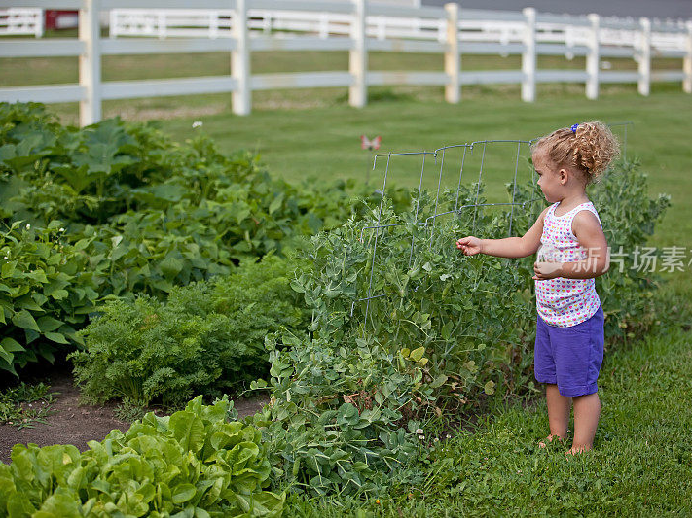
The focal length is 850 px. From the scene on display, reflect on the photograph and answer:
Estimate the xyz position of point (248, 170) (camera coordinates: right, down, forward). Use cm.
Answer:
(-68, -62, 596)

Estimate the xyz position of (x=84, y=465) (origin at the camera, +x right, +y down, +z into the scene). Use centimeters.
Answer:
(-80, 63, 262)

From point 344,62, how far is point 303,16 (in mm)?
2669

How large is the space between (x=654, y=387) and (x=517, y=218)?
1.02 meters

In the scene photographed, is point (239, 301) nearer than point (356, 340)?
No

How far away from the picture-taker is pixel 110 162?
5.17 m

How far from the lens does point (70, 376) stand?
4.08 meters

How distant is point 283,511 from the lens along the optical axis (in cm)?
278

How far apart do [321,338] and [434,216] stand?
0.78 metres

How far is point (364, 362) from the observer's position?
316 centimetres

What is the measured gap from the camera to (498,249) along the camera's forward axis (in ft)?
11.1

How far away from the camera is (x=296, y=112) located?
41.8 ft

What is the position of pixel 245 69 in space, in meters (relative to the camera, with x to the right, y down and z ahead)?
(-1.38, -2.62, 11.75)

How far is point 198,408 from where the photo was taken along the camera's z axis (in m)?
2.89

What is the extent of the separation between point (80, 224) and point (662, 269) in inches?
147

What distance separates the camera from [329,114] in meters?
12.5

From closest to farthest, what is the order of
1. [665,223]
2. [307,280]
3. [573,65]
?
[307,280], [665,223], [573,65]

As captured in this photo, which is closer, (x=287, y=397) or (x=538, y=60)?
(x=287, y=397)

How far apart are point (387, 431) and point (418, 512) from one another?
14.2 inches

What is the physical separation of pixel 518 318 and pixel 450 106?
10433 mm

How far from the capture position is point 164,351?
3584 millimetres

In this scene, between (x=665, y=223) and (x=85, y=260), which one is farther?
(x=665, y=223)

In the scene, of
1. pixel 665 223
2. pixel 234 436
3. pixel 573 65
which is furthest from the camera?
pixel 573 65
